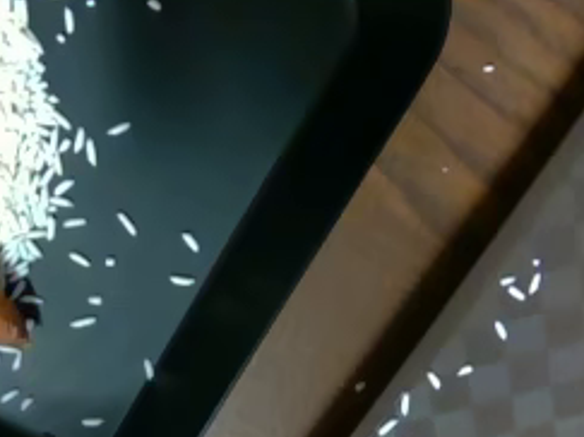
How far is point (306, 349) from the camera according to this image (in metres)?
0.232

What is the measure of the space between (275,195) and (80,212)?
5.3cm

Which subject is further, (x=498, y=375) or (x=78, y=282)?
(x=498, y=375)

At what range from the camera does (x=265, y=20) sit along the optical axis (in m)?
0.207

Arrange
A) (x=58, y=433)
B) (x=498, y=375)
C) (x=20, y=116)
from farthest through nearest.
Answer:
(x=498, y=375), (x=58, y=433), (x=20, y=116)

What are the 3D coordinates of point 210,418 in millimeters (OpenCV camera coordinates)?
(-21, 50, 192)

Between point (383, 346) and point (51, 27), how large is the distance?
0.130 meters

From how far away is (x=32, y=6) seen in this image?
0.635 feet

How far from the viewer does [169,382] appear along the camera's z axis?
216 mm

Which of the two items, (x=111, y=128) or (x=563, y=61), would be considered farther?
(x=563, y=61)

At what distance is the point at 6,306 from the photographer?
0.199 m

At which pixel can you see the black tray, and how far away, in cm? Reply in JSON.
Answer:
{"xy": [215, 90], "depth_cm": 20.8}

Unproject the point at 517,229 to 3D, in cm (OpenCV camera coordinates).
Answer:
(6.3, 0.4, 23.3)

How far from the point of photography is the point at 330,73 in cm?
21.3

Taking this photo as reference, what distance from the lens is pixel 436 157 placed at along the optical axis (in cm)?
22.7

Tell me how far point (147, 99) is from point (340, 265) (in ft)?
0.237

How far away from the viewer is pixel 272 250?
205mm

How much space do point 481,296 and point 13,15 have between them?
151 millimetres
